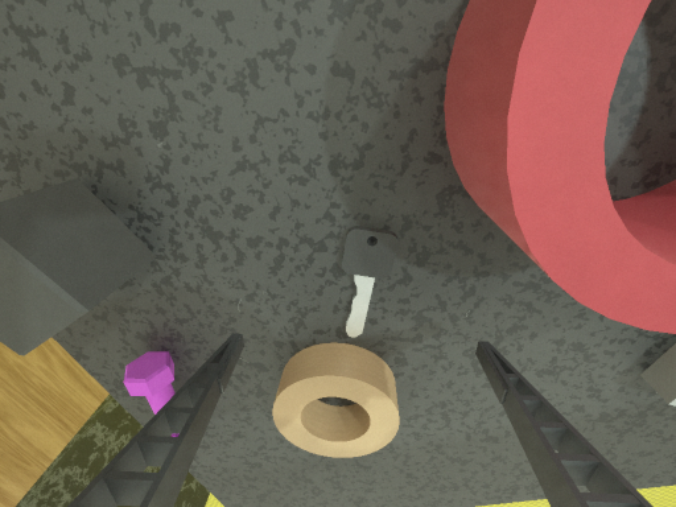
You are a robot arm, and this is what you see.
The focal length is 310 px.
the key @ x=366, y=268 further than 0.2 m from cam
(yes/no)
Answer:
No.
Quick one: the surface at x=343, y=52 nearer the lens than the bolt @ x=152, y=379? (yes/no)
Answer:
Yes.
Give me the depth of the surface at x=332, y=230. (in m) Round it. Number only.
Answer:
0.12
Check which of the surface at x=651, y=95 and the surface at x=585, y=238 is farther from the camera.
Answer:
surface at x=651, y=95
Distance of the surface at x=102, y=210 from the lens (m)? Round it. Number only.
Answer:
0.12
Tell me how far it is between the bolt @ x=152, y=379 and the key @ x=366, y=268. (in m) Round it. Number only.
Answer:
0.11
